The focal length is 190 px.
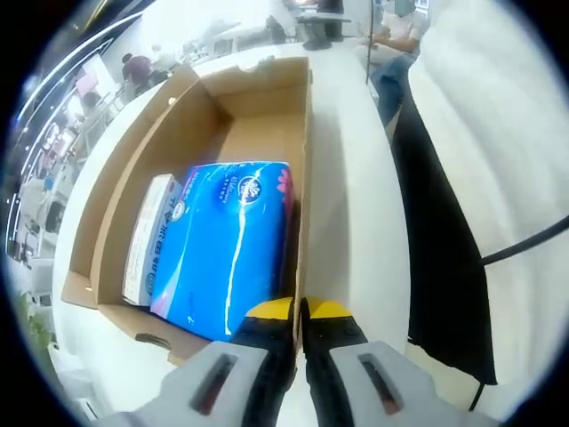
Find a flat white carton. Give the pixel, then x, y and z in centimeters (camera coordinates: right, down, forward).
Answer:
(147, 239), at (-11.7, 1.8, 11.4)

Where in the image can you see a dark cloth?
(440, 232)

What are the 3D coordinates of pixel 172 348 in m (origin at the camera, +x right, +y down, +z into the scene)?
(-0.071, 0.076, 0.072)

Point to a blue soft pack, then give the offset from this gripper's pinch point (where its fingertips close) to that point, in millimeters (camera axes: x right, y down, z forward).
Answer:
(227,245), offset (-39, -33, -13)

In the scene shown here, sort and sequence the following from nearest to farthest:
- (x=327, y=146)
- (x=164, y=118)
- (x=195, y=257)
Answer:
(x=195, y=257) → (x=164, y=118) → (x=327, y=146)

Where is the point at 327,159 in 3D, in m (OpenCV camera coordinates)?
(0.038, -0.065, 0.207)

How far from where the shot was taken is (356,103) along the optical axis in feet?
0.82

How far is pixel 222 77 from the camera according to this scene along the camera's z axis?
185 mm

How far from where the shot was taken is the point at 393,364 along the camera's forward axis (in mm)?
43

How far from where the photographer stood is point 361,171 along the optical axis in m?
0.20

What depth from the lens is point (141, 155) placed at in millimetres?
124

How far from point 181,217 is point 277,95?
0.20m

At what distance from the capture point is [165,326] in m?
0.09

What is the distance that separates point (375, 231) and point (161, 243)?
193mm

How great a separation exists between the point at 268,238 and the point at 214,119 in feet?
0.71

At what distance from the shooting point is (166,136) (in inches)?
5.94

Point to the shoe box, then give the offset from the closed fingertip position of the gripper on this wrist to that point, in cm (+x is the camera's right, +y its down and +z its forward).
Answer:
[191, 115], offset (-12.7, -17.8, 6.2)

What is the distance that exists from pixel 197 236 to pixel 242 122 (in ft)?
0.67

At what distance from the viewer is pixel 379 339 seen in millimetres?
127

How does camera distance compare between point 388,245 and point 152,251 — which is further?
point 388,245

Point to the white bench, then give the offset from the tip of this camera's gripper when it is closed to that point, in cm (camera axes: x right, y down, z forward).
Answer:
[351,178], offset (6.4, -9.2, 6.9)

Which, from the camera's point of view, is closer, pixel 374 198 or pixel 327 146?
pixel 374 198
